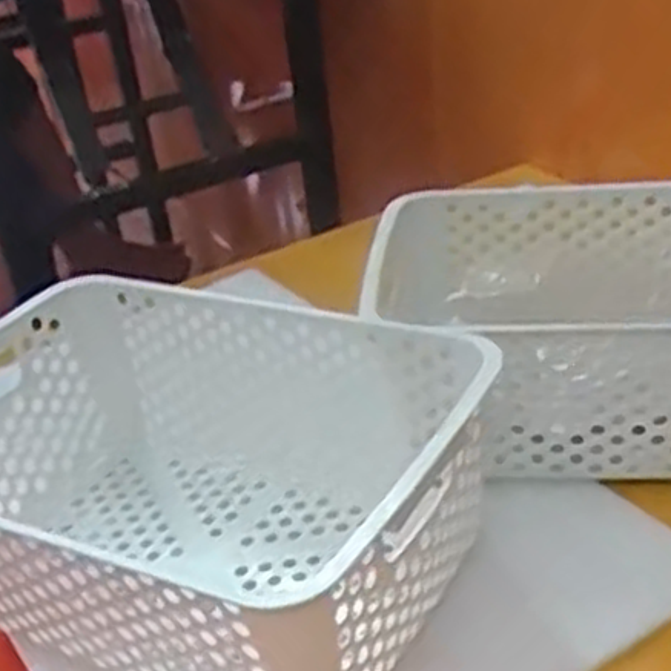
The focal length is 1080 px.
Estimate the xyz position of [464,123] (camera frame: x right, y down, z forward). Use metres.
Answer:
(0.167, -0.272, 1.403)

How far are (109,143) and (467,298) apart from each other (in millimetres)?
1222

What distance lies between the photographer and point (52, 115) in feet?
5.55

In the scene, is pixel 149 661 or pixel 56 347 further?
pixel 56 347

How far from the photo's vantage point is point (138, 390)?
704 mm

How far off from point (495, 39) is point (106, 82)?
1520 mm

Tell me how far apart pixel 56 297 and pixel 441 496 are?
297 millimetres

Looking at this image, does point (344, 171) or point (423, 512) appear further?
point (344, 171)

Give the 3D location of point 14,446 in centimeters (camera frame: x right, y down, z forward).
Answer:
(-19.2, 6.7, 65.8)

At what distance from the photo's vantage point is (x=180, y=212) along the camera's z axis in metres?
1.91

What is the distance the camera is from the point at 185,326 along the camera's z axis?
677 millimetres

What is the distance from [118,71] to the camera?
2.58 metres

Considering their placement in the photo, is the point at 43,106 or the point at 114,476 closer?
the point at 114,476

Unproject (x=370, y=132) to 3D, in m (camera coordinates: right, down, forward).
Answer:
(0.047, -0.261, 1.416)

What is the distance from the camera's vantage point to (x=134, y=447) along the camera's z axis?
0.71 metres

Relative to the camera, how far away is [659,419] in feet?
1.95

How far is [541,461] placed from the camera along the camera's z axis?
62.3cm

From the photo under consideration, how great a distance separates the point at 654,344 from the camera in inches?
22.24

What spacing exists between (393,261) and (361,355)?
0.575 feet

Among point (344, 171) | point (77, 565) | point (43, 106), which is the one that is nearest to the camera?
point (77, 565)

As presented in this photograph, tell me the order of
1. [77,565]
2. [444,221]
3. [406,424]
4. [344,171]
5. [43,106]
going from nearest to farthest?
[77,565] < [406,424] < [444,221] < [344,171] < [43,106]

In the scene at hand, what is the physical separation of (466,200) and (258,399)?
219 millimetres

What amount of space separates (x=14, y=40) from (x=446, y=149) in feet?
2.01
